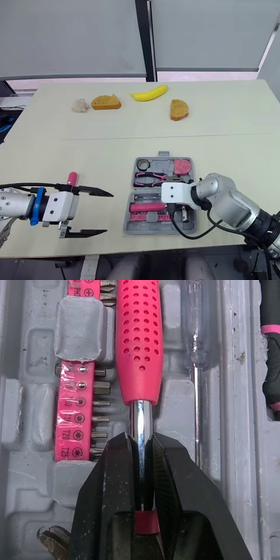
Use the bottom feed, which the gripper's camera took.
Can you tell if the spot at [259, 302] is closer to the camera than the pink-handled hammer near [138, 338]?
Nope

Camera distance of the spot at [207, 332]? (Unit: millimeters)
119

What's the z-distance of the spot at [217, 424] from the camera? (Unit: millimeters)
111

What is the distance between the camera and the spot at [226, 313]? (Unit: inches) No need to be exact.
4

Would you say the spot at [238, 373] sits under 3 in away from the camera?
Nope

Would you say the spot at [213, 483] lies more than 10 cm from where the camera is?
Nope

